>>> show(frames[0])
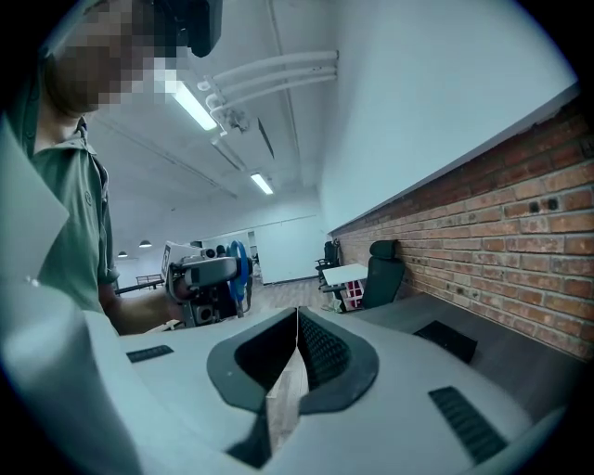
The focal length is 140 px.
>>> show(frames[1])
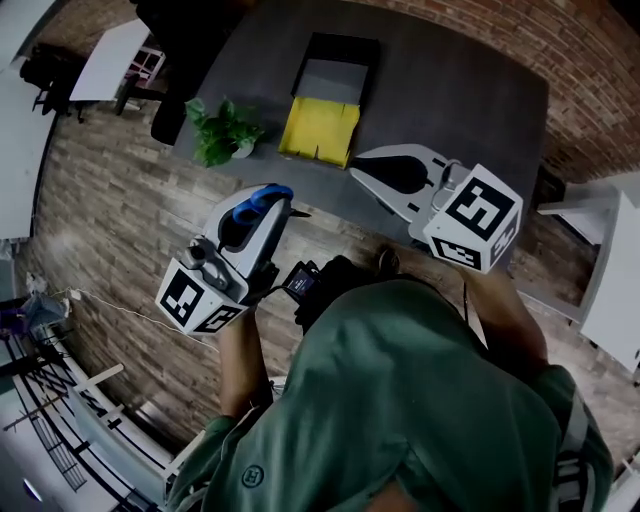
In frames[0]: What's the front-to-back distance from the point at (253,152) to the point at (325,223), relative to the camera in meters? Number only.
2.2
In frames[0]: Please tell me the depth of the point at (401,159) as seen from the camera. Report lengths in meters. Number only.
0.6
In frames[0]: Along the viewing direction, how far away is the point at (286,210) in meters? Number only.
4.3
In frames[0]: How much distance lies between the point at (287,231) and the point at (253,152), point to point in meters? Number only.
2.7
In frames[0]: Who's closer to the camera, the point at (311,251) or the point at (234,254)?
point at (234,254)
